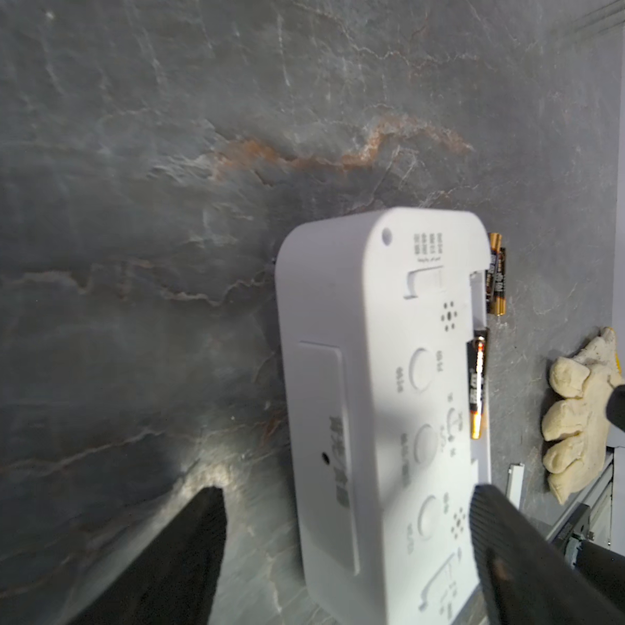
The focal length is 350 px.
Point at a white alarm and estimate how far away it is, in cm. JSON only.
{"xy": [379, 276], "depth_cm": 9.1}
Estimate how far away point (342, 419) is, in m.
0.098
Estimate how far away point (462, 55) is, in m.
0.209
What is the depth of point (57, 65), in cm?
8.2
